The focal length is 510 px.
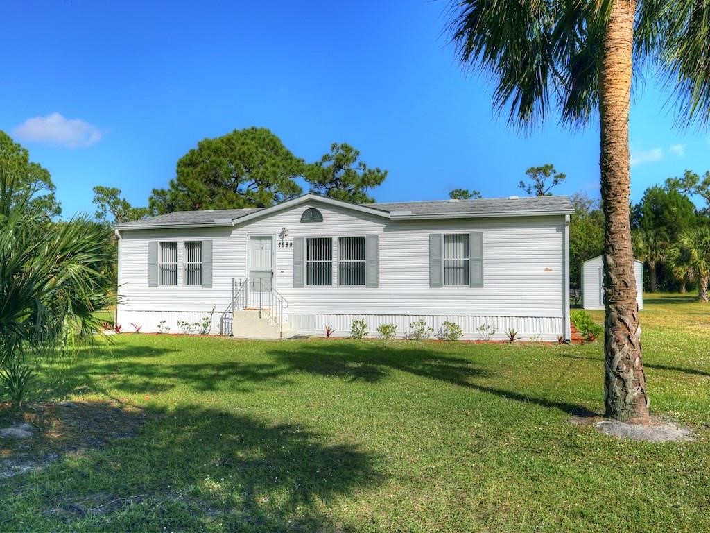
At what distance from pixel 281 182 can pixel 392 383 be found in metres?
27.3

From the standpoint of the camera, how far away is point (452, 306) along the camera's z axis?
14188mm

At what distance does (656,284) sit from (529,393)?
147 ft

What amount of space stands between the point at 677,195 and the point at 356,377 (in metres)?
48.3

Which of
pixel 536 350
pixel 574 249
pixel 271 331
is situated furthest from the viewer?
pixel 574 249

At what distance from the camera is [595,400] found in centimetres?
679

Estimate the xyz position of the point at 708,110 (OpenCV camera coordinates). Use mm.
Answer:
(4472, -1967, 6438)

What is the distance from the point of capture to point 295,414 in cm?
626

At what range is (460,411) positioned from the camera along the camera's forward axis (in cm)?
639

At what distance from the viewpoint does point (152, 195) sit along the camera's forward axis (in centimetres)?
3278

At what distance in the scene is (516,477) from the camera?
4.18 meters

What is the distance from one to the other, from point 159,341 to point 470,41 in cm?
1136

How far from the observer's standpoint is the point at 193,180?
32125 millimetres

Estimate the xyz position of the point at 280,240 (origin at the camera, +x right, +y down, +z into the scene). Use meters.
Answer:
(-2.27, -0.79, 15.55)

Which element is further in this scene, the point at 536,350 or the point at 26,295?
the point at 536,350

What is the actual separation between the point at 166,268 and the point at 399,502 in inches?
572

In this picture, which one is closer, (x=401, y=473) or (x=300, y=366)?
(x=401, y=473)

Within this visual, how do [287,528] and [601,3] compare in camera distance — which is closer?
[287,528]

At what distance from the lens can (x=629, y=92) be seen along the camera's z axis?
592cm

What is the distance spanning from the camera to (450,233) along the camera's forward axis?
14234 millimetres

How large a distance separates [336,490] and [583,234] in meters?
31.5

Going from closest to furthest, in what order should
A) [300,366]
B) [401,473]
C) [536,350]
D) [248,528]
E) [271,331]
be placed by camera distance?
1. [248,528]
2. [401,473]
3. [300,366]
4. [536,350]
5. [271,331]

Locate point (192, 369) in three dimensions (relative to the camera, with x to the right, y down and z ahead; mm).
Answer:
(-3046, 1929, 9547)
